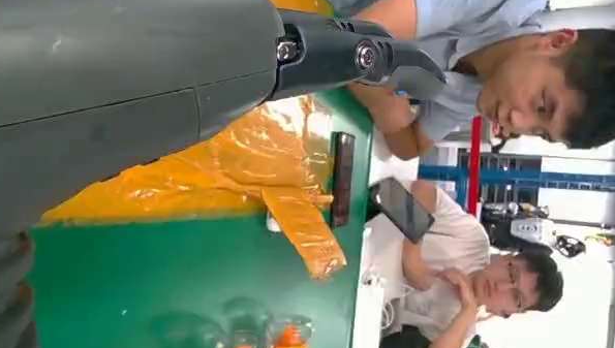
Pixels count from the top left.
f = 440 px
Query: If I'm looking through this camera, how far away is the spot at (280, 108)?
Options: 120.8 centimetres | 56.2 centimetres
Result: 56.2 centimetres
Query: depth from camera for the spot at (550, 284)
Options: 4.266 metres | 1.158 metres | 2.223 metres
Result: 1.158 metres
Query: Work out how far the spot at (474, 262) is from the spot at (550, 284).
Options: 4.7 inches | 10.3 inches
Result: 10.3 inches
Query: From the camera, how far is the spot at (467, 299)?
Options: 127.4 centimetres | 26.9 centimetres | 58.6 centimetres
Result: 127.4 centimetres
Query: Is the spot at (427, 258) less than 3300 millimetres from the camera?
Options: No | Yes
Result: Yes
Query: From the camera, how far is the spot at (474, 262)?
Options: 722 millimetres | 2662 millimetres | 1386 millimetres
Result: 1386 millimetres
